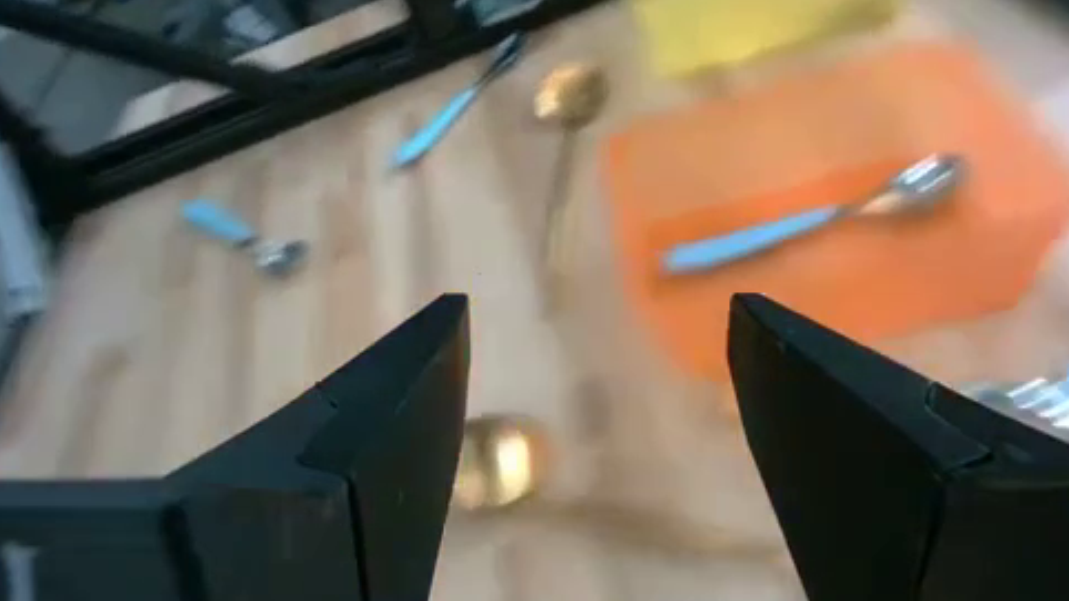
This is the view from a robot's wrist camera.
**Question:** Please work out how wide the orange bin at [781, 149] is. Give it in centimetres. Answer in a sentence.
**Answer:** The orange bin at [781, 149] is approximately 13.9 centimetres in width.

